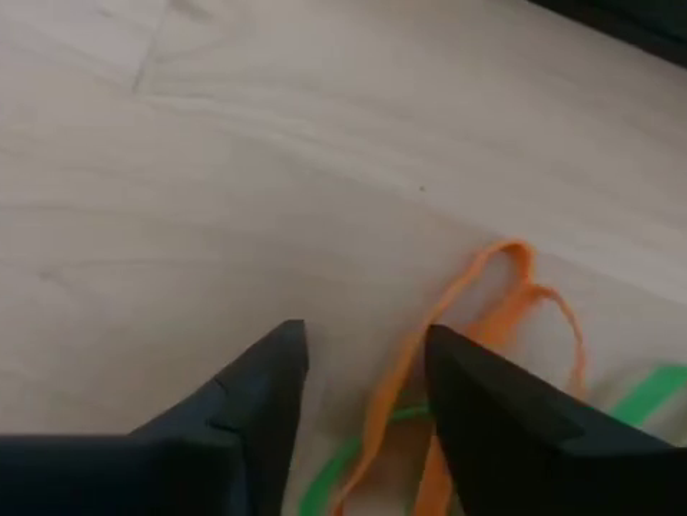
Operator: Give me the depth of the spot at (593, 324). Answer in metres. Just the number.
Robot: 0.112
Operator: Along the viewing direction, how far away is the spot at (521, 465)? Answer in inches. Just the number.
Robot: 2.7
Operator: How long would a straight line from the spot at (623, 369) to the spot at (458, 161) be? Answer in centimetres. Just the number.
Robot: 6.3
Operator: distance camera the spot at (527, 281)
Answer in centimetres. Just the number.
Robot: 10.9
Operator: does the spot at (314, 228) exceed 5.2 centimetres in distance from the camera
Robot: Yes.
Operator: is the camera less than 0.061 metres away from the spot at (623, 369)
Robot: No.
